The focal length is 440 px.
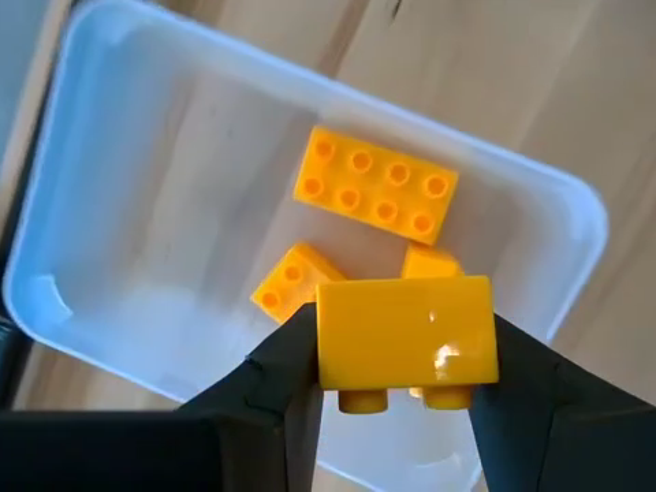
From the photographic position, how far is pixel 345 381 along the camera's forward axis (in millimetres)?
78

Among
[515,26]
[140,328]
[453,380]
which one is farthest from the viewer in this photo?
[140,328]

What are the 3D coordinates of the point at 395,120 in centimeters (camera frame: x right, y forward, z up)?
(3.1, 20.0, 5.7)

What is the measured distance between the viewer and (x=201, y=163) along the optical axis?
21.7 centimetres

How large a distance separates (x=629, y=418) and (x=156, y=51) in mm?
215

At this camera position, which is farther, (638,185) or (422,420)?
(422,420)

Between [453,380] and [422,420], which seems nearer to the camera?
[453,380]

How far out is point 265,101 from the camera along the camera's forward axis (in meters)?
0.208

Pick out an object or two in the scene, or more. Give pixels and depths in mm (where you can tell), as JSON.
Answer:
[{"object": "yellow brick", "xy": [407, 332], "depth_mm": 78}, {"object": "clear bin", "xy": [555, 217]}]

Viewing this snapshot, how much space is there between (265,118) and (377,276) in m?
0.091

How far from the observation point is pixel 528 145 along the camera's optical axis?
0.192 metres

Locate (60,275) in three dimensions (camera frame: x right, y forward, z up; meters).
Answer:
(-0.138, 0.236, -0.015)

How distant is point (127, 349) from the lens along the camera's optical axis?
24.1 centimetres

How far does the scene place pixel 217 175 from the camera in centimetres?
21.7

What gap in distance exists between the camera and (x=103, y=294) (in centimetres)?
23.7

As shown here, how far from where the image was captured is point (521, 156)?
19.3cm

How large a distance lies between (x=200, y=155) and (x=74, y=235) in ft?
0.262

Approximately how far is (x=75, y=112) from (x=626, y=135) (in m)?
0.223
